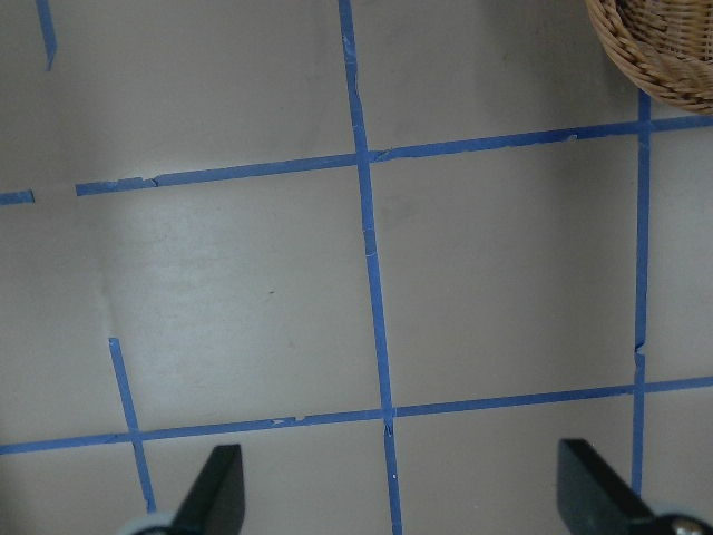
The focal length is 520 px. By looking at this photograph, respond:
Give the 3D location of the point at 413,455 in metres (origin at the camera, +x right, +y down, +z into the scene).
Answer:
(0.053, 0.182, 0.502)

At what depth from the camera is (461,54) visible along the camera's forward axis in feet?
1.372

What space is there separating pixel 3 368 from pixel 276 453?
0.883 ft

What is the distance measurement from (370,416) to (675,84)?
36.5 cm

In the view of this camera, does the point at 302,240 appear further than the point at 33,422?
No

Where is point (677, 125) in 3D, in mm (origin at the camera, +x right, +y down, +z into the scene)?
(265, -118, 429)

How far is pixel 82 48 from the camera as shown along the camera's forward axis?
16.57 inches

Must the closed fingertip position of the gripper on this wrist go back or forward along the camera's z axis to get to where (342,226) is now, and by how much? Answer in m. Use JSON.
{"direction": "forward", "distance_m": 0.292}

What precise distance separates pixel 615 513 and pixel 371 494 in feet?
1.438

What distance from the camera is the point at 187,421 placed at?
0.496 metres

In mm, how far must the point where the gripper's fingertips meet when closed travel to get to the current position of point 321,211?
311

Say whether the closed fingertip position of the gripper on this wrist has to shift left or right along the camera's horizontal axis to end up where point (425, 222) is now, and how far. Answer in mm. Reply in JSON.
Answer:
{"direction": "right", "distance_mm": 46}

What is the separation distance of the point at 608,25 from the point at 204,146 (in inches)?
12.52

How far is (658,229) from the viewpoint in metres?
0.449

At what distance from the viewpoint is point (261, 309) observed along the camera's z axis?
1.541ft

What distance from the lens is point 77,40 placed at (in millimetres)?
420

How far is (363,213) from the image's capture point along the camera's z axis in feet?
1.472

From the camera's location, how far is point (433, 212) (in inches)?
17.64

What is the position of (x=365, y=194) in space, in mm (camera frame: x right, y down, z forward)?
(6, -63, 445)

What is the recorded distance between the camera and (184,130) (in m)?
0.435

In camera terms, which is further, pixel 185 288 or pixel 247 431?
pixel 247 431

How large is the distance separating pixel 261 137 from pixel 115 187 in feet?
0.441

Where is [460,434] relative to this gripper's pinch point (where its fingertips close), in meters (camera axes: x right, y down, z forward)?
(0.086, 0.102, 0.336)

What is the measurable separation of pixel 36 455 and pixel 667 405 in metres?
0.612

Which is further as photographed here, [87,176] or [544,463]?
[544,463]
